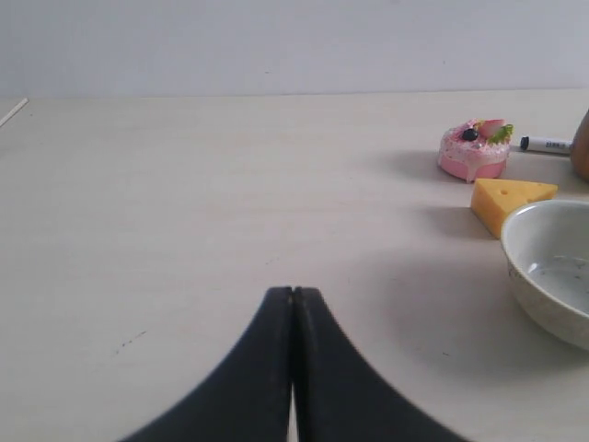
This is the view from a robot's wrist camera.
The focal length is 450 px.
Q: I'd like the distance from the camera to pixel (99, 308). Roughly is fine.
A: 0.35 m
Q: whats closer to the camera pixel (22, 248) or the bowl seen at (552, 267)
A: the bowl seen at (552, 267)
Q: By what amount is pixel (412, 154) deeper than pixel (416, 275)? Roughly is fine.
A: 0.16 m
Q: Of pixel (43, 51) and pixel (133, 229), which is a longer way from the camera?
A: pixel (43, 51)
